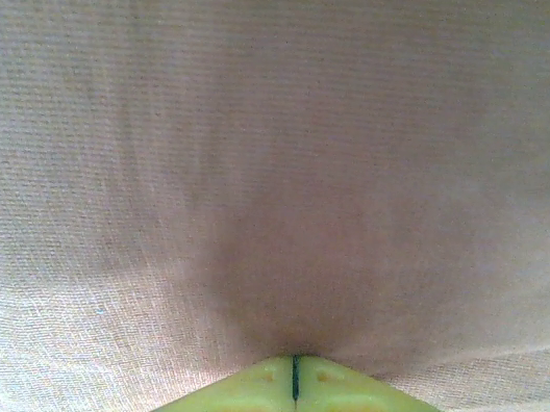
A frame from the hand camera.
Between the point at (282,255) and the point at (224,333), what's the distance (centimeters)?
distance from the point at (282,255) to the point at (224,333) is roughly 2.7 centimeters

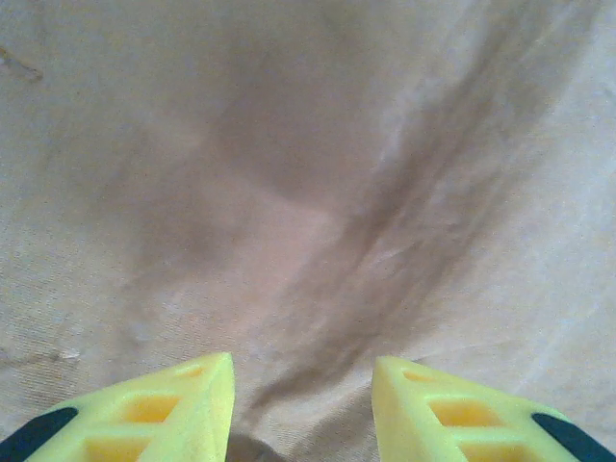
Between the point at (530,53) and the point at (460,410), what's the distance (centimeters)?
distance from the point at (530,53) to the point at (460,410) is roughly 14.7 centimeters

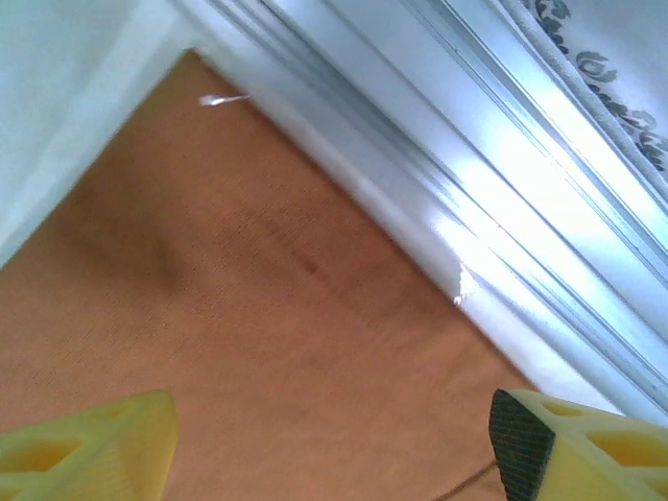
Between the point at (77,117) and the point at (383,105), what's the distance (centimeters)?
distance from the point at (77,117) to the point at (383,105) is roughly 7.3 centimeters

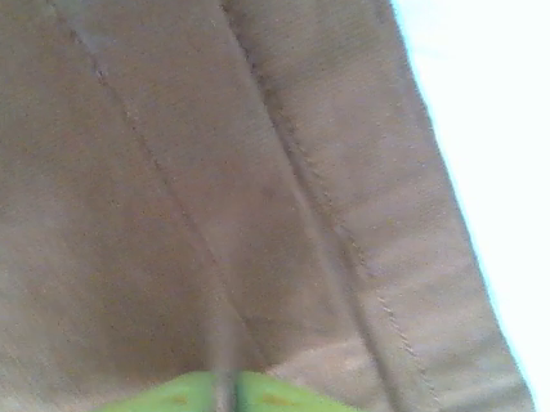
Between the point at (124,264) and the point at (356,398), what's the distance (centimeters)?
distance from the point at (124,264) to the point at (356,398) is roughly 5.7 centimeters

